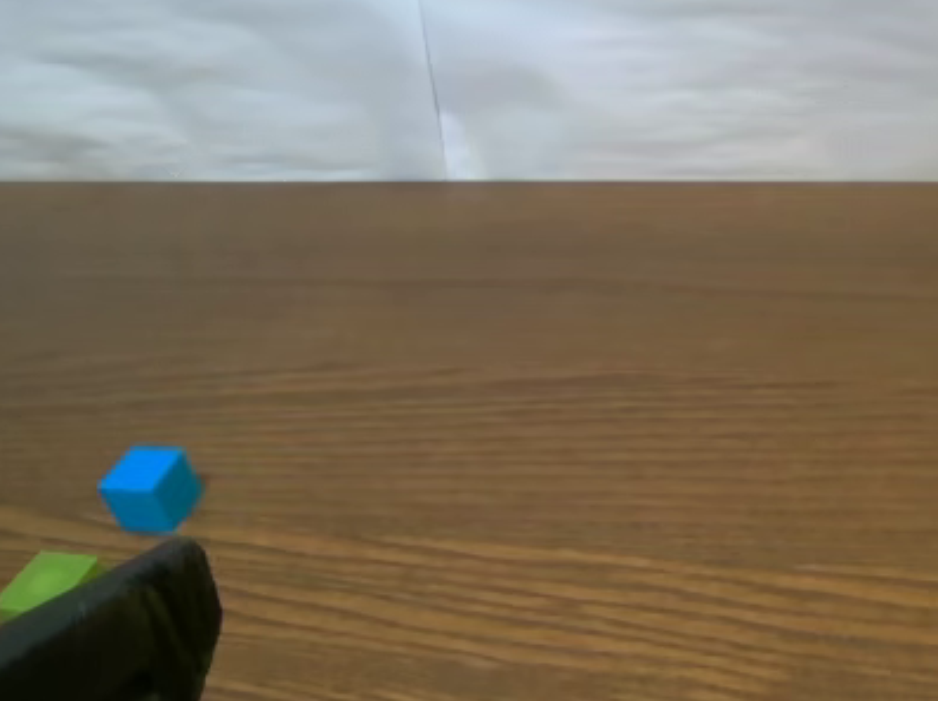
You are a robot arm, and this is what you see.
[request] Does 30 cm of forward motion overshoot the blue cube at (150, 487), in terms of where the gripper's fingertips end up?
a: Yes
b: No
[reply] a
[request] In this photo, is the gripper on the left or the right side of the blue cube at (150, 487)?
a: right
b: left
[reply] a
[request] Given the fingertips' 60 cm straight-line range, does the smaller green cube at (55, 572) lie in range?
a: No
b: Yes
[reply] b
